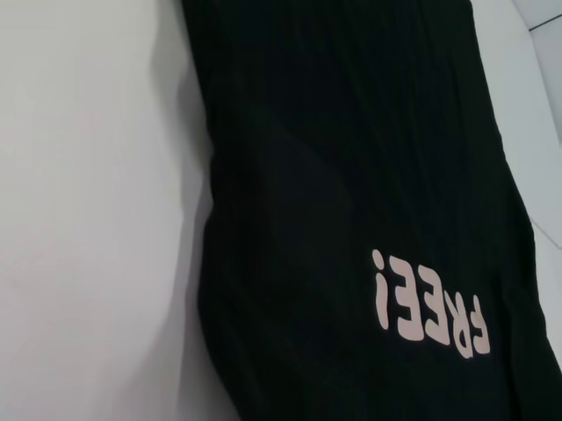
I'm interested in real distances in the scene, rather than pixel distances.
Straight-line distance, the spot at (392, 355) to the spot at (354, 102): 176 millimetres.
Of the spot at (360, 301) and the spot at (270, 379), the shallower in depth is the spot at (270, 379).
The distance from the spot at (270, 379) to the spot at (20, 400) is 97 millimetres.
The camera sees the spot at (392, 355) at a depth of 315 millimetres.
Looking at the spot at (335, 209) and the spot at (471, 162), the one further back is the spot at (471, 162).
